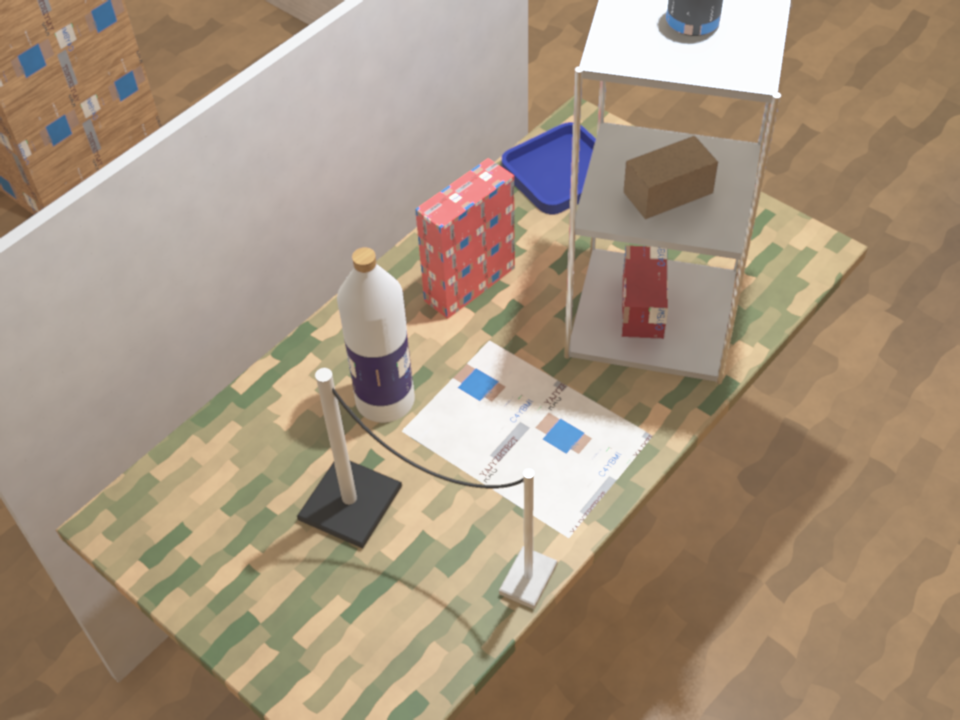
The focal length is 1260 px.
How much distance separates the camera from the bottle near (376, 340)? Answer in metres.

1.69

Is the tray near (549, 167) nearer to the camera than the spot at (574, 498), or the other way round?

spot at (574, 498)

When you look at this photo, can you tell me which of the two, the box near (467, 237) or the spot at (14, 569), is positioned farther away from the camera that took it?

spot at (14, 569)

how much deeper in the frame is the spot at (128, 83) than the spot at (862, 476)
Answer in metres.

0.44

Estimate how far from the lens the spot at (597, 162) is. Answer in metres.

1.76

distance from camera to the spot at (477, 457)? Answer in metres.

1.80

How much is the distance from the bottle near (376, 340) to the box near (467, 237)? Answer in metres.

0.26

